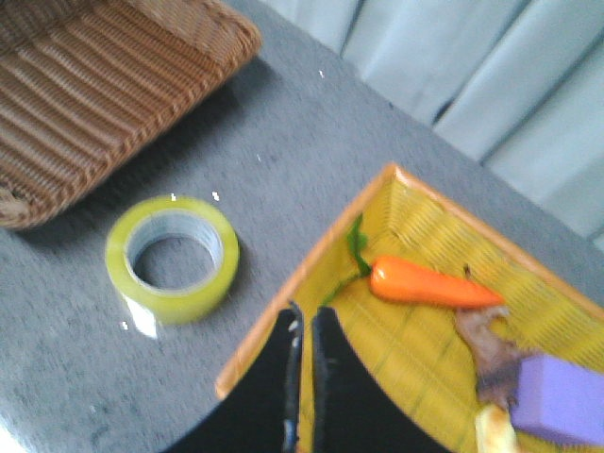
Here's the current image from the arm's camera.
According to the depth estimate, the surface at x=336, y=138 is 56.6 cm from the camera.
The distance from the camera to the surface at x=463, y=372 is 45.0 cm.
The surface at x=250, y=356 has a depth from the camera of 36.2 cm.
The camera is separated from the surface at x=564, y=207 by 56.6 cm.
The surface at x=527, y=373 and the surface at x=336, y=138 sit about 32.2 cm from each other.
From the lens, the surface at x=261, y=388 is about 7.8 cm away.
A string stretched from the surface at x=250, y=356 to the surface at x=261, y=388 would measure 29.7 cm.
